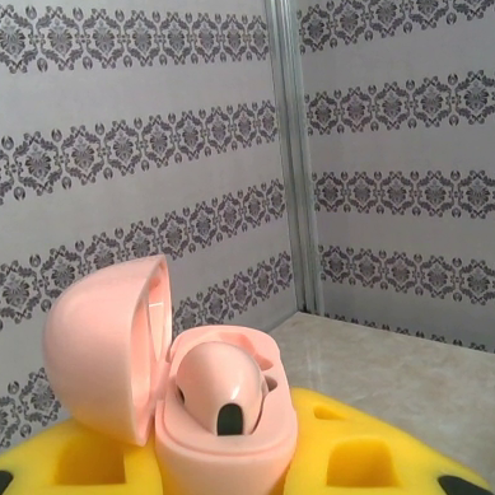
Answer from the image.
Asked which side of the pinkish earbud @ (220, 379) the lid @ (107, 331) is on, which answer would be a lie, left or right? right
If you cut out the lid and the pinkish earbud @ (220, 379) and pasted them in a row reversing their left-to-right order, which would be leftmost, the pinkish earbud @ (220, 379) or the lid? the pinkish earbud
